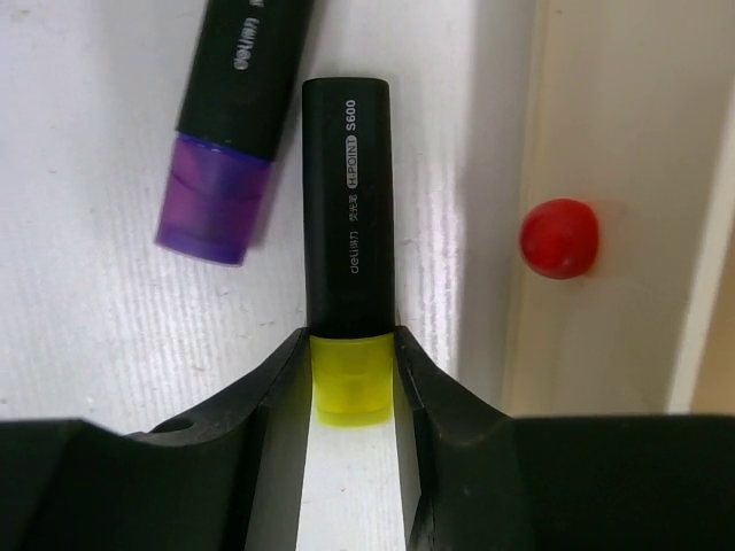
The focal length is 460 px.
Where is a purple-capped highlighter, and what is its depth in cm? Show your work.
Location: (230, 126)
Edge pixels: (180, 110), (280, 135)
Size in the image = √((280 − 180)² + (135 − 110)²) = 103 px
True size ≈ 2.6 cm
Distance from the camera = focal length × true size ÷ size in the image = 460 × 2.6 ÷ 103 = 11.6 cm
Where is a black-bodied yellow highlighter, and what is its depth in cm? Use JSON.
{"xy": [348, 229], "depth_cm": 12.8}
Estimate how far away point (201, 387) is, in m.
0.155
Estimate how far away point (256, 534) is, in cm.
7.0
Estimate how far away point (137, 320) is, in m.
0.147
